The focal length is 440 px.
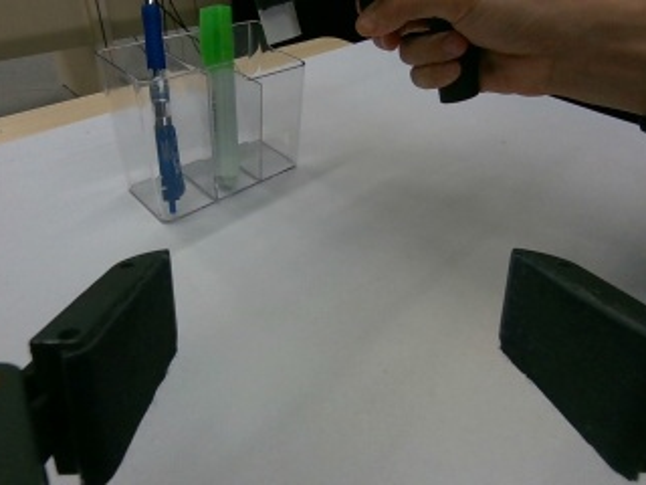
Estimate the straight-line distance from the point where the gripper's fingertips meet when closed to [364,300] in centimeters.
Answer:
15.7

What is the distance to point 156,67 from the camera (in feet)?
0.912

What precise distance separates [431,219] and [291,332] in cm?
15.0

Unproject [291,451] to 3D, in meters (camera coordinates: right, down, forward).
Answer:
(-0.014, 0.093, 0.194)

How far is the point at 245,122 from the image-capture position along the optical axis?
300mm

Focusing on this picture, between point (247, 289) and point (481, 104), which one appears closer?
point (247, 289)

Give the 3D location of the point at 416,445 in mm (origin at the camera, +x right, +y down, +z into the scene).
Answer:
(43, 93, 203)

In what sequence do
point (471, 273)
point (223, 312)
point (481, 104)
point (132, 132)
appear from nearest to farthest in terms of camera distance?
point (223, 312)
point (132, 132)
point (471, 273)
point (481, 104)

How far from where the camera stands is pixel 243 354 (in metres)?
0.230

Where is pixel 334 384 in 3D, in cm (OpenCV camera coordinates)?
(0.5, 7.2, 22.2)

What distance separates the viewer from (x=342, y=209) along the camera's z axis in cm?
33.4

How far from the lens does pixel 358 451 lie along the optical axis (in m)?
0.197

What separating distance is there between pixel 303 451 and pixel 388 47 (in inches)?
9.33

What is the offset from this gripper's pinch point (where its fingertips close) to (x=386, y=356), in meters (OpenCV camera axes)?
(0.029, 0.054, 0.124)

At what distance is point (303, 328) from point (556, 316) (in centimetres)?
17.5

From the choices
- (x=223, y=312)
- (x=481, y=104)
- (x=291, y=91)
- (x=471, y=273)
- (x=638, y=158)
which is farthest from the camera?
(x=481, y=104)

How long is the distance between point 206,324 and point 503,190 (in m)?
0.268

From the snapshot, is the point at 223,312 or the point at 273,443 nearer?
the point at 273,443

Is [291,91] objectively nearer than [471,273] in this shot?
No

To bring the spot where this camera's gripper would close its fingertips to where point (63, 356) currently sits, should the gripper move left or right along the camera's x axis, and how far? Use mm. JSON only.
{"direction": "left", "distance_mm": 41}

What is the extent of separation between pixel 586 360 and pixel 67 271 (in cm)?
27.2

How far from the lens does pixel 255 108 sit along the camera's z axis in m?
0.299

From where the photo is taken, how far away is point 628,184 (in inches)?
15.70

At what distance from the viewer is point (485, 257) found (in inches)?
12.07

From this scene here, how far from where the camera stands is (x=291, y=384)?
8.63 inches

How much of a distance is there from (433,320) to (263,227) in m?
0.130

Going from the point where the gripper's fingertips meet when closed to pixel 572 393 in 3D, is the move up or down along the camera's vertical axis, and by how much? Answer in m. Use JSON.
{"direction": "down", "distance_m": 0.020}
